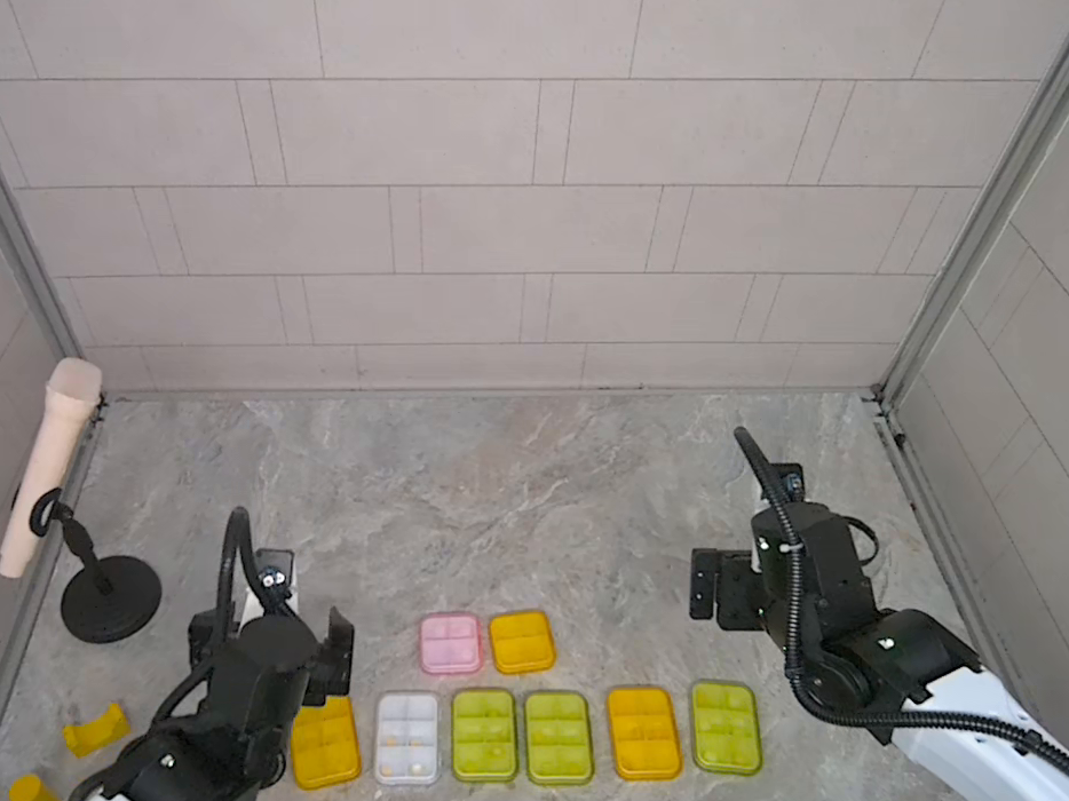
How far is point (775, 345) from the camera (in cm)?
120.1
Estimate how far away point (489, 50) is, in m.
0.896
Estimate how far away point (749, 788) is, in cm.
86.8
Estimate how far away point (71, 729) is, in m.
0.874
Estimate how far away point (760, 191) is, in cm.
102.7
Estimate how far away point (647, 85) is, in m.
0.925
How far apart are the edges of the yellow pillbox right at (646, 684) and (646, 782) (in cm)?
10.2
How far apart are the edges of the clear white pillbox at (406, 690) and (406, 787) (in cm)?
10.0
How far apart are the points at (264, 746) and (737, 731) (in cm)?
52.5
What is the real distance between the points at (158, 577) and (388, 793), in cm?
38.8
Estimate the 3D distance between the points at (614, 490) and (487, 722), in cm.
37.5
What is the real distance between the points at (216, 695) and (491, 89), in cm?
69.8
